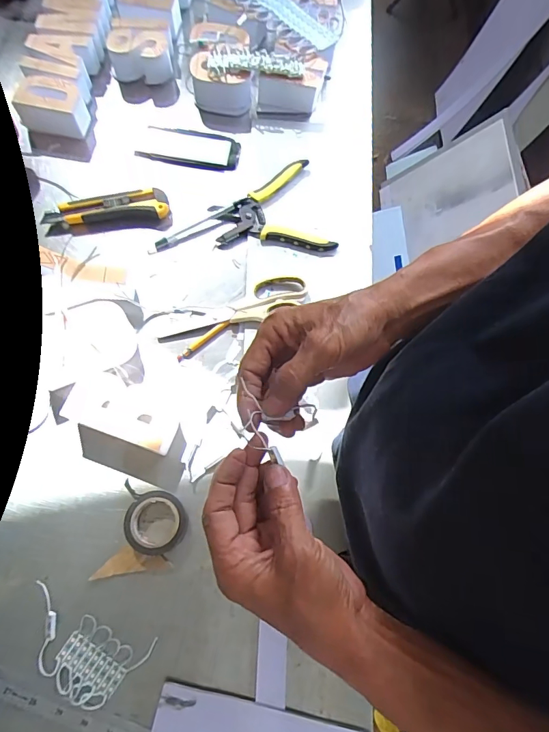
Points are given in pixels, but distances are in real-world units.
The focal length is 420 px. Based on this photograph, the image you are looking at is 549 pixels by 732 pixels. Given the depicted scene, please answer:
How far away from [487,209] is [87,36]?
1121 mm

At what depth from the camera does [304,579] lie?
255 millimetres

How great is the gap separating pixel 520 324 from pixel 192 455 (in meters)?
0.34

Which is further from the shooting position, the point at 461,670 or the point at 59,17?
the point at 59,17

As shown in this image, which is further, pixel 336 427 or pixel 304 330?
pixel 336 427

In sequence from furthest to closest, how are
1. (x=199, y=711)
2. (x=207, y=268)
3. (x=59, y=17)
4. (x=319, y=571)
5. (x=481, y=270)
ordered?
(x=59, y=17)
(x=207, y=268)
(x=199, y=711)
(x=481, y=270)
(x=319, y=571)

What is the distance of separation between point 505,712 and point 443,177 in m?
1.50

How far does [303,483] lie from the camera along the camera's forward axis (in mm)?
467

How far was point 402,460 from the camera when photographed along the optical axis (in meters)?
0.29

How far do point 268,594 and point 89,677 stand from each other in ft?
0.85

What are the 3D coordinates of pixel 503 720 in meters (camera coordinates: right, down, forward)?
(0.135, 0.208, 0.248)

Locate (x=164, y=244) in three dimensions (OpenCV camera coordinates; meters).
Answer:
(-0.143, -0.158, 0.548)

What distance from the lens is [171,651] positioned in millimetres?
408

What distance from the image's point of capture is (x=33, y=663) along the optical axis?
0.40 m

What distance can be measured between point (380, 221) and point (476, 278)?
1.18 m

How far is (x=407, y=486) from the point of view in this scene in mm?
283

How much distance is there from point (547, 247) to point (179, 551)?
0.42 m

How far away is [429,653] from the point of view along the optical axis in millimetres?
268

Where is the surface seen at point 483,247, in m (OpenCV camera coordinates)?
(0.166, -0.094, 0.334)

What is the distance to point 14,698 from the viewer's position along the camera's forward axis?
15.24 inches

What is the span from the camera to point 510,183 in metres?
1.20

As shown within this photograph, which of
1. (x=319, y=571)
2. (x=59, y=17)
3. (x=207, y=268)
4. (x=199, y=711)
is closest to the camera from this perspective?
(x=319, y=571)

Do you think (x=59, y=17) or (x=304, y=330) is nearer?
(x=304, y=330)
